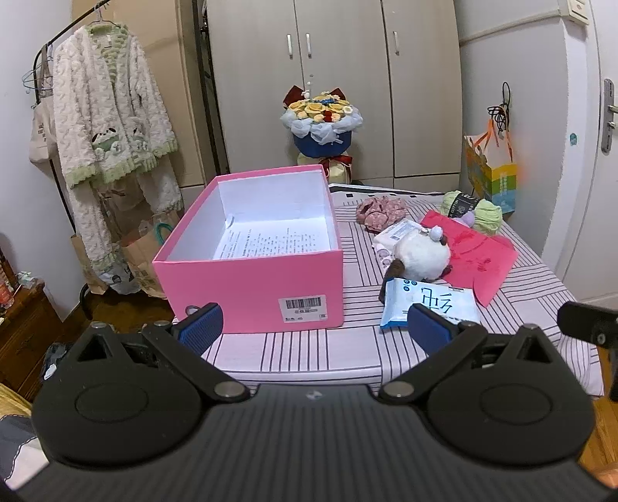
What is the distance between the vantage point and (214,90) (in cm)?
107.3

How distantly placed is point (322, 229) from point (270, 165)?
2.472ft

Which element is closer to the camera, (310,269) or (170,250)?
(310,269)

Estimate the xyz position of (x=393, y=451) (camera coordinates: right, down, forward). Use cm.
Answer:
(1.5, 3.8, 4.0)

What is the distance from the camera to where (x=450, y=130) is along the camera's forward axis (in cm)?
114.5

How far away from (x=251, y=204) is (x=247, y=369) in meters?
0.345

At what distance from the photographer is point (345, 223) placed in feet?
1.864

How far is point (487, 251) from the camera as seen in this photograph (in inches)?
14.15

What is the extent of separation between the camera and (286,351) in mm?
309

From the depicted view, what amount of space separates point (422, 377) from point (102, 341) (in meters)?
0.099

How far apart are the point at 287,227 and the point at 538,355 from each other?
505 mm

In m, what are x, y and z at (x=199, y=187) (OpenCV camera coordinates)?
(-0.557, -0.252, 1.342)

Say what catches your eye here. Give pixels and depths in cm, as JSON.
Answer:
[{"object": "counter", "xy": [309, 355], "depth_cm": 30.1}]

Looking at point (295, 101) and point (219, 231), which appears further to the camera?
point (295, 101)

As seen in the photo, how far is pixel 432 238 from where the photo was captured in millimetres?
368

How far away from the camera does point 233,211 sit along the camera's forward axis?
0.566m

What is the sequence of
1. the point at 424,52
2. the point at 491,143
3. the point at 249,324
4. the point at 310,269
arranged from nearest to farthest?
the point at 310,269
the point at 249,324
the point at 491,143
the point at 424,52

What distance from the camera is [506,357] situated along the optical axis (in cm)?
6.5
